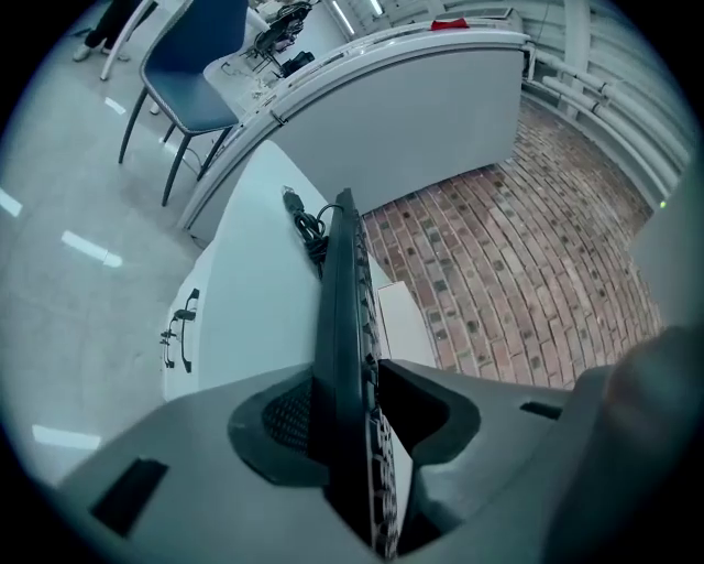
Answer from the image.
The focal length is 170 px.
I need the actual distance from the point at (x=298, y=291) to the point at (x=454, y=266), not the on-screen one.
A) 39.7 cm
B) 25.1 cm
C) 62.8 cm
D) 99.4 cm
C)
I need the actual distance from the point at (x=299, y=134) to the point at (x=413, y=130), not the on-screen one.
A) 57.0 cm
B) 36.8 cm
B)
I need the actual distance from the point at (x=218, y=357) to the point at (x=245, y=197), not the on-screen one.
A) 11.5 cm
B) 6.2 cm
A)
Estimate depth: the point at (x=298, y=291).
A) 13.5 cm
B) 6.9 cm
A)
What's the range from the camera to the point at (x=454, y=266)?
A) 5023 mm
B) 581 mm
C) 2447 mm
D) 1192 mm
B)
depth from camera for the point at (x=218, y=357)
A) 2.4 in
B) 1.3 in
A)
